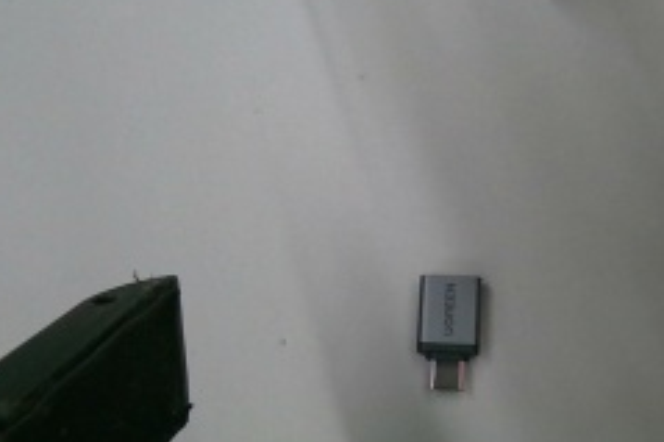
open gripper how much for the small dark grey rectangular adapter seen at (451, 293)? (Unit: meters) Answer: 0.014 meters
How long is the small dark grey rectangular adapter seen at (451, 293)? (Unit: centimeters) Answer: 2.7 centimeters
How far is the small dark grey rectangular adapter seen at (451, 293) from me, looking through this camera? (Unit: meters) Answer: 0.141 meters
